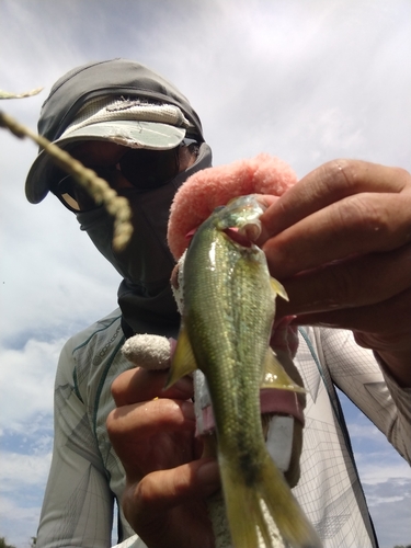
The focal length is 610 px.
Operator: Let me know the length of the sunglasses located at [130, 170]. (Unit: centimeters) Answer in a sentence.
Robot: I'd say 15.1 cm.
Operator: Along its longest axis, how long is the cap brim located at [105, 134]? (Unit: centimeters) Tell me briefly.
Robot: close to 16.3 cm
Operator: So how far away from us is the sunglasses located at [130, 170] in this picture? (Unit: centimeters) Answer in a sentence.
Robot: It's 63.1 cm away.
